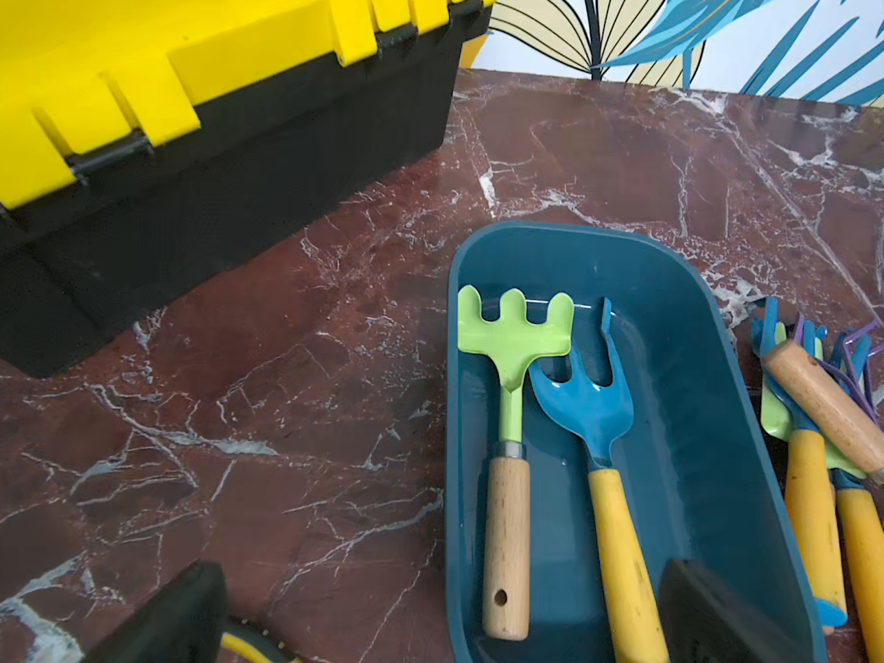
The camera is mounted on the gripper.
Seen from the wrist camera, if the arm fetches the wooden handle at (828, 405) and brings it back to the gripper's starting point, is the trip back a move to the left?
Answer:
Yes
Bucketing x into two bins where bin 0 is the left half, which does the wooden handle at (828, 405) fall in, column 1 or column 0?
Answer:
Column 1
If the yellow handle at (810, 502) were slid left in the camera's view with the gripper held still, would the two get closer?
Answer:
Yes
